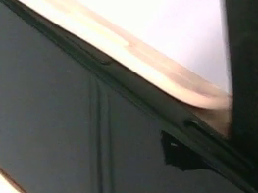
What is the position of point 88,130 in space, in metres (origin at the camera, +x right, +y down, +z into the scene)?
(-0.009, 0.009, 0.112)

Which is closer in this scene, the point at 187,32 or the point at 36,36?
the point at 36,36

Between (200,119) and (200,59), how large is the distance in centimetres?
34.5

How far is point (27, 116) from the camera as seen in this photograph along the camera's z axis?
13.1 centimetres

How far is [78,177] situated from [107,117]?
0.031m

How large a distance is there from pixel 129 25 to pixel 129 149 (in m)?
0.305

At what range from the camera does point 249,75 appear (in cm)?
7.3

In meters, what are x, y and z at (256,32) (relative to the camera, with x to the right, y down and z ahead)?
(0.020, -0.010, 0.064)

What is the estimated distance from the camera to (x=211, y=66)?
433 mm

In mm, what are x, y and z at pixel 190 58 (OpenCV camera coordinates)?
(62, -38, 425)

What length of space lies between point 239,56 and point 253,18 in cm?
1.0

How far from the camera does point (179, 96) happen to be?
9.2cm

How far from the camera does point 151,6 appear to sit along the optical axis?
40.0cm

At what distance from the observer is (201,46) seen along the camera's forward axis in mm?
425

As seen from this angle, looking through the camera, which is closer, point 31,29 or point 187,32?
point 31,29

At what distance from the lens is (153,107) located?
0.306 ft

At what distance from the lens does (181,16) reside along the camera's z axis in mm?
409

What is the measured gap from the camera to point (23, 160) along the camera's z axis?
0.147 metres
